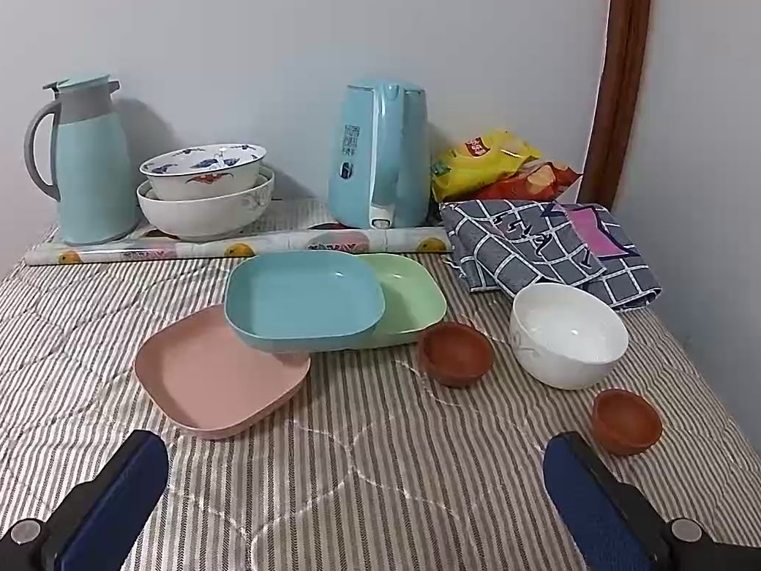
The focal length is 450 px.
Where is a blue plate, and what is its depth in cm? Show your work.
Position in the image: (305, 301)
Edges: (224, 303), (383, 298)
Size in pixels = √((383 - 224)² + (303 - 298)²) = 159 px
Physical size ≈ 14.5 cm
Distance from the camera = focal length × physical size / size in pixels = 450 × 14.5 / 159 = 41.0 cm
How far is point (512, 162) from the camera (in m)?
0.619
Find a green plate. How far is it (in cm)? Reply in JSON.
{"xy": [415, 304], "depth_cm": 49.2}
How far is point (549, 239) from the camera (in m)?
0.548
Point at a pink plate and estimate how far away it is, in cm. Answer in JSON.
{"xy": [203, 377], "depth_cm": 38.8}
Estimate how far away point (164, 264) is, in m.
0.540
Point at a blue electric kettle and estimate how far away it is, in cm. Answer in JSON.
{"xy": [378, 185], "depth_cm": 52.7}
